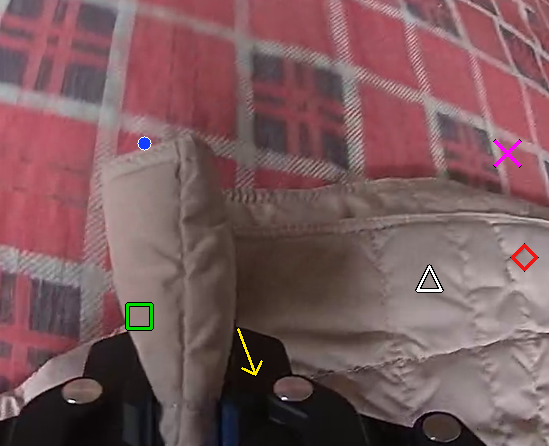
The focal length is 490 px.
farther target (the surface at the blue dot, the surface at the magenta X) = surface at the magenta X
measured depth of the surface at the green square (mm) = 90
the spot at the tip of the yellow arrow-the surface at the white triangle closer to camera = spot at the tip of the yellow arrow
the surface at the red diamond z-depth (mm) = 218
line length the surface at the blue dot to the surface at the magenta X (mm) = 189
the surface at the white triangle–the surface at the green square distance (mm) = 128
